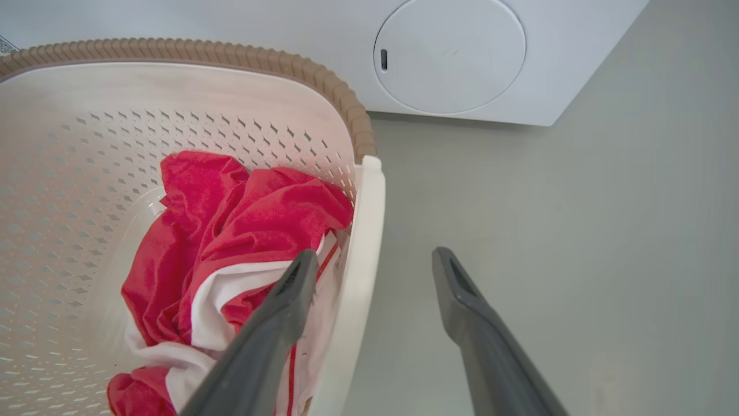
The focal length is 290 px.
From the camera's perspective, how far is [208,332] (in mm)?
147

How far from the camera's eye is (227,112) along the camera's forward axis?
7.66 inches

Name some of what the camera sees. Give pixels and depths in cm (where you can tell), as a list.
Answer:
- handle (364, 242)
- basket (172, 49): 16.9 cm

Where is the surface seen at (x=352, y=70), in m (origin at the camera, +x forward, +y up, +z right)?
(0.281, 0.159, -0.017)

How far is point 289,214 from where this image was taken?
16.8 centimetres

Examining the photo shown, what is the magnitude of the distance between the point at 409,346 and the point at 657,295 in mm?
249

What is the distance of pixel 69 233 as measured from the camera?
227 millimetres

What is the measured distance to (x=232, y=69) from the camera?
168mm

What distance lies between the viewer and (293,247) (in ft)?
0.53

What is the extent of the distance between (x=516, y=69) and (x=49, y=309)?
0.44m

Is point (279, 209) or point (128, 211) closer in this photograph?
point (279, 209)

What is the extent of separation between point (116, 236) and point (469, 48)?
0.36 m

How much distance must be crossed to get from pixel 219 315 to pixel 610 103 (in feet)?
1.55

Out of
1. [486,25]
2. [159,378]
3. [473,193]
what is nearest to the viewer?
[159,378]

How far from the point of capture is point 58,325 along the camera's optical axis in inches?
8.41

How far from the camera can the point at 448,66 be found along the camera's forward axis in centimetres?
26.2

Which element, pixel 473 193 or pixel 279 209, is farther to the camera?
pixel 473 193

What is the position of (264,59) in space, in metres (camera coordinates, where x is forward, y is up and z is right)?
(0.159, 0.096, -0.059)
